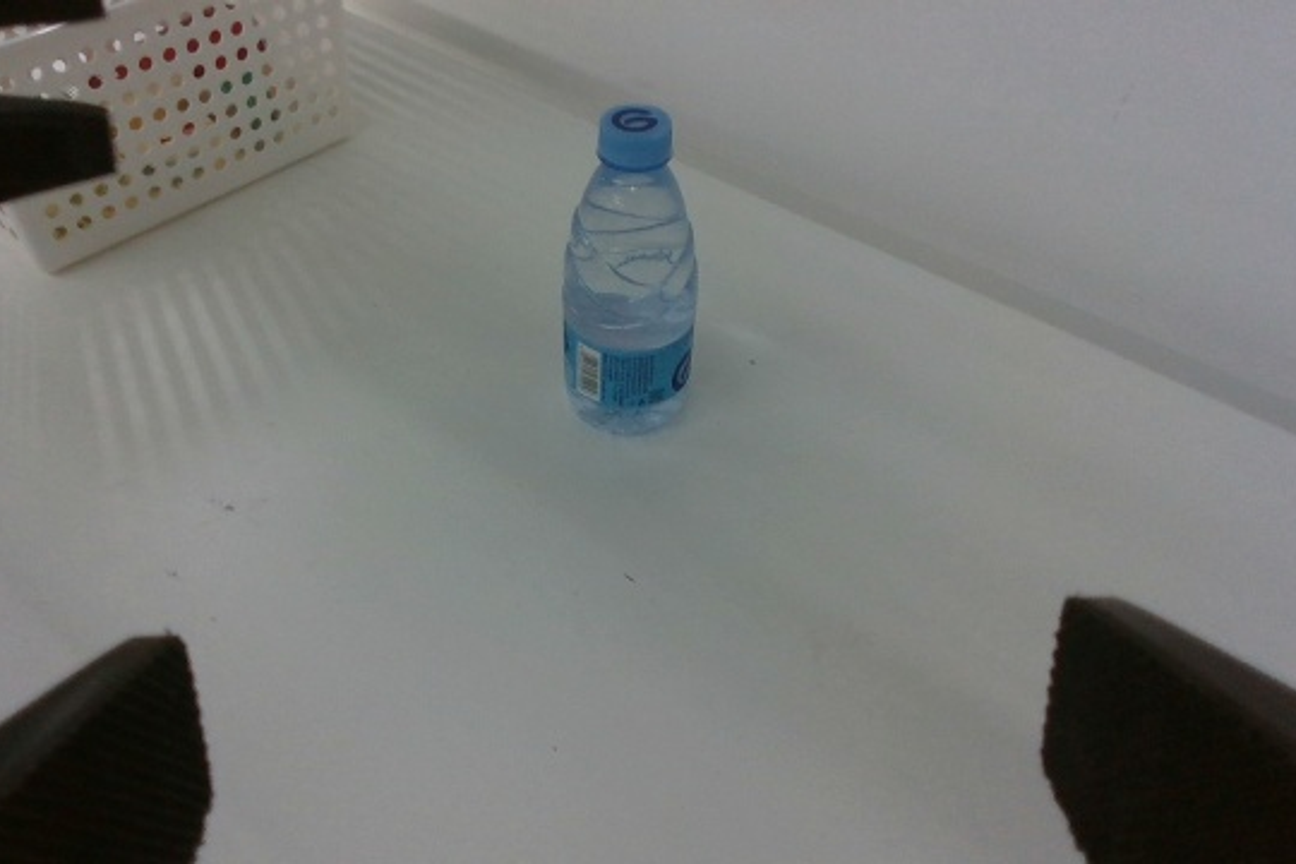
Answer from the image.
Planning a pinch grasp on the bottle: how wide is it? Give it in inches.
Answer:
2.5 in
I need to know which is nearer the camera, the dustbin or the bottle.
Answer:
The bottle
